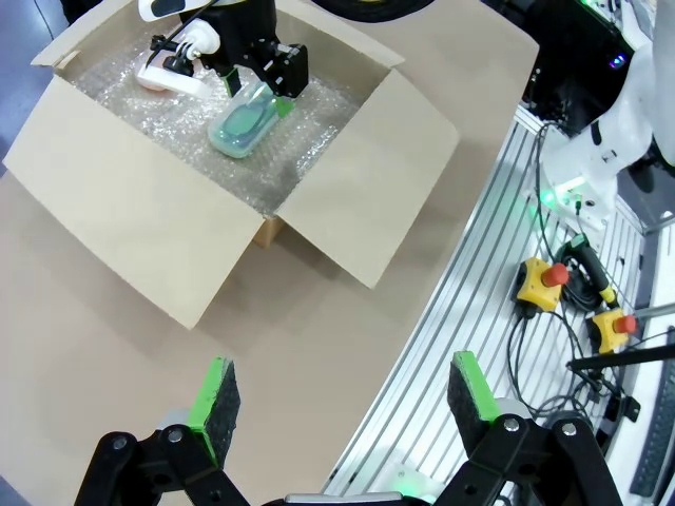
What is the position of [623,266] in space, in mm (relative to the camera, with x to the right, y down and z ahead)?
(718, 19, 769)

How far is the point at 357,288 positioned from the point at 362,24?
45.6 cm

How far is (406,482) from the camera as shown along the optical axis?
1.755 feet

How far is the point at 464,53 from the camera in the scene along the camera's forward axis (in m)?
0.61

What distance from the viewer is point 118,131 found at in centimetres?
34.2

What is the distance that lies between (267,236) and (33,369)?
34.0cm

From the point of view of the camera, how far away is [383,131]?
403mm

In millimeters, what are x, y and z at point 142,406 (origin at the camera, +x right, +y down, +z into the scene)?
(-218, 166, 370)

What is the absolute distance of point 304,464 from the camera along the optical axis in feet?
1.28

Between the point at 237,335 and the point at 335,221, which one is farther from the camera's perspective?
the point at 237,335

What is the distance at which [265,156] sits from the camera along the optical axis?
1.547ft

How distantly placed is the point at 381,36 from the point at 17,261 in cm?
65.6

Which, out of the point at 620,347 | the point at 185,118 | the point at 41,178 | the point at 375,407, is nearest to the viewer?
the point at 41,178

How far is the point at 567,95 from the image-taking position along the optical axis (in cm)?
178.0

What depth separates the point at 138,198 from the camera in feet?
1.12

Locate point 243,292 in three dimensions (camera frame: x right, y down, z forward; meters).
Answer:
(-0.107, 0.039, 0.427)

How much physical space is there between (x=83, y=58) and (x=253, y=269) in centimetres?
38.0

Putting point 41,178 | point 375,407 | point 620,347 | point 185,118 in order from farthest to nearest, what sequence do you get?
point 620,347 > point 375,407 > point 185,118 > point 41,178

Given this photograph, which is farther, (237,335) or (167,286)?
(237,335)

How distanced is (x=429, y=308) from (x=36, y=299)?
587 millimetres

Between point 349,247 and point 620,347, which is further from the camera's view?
point 620,347

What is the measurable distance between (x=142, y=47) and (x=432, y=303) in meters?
0.62

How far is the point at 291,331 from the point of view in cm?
42.8
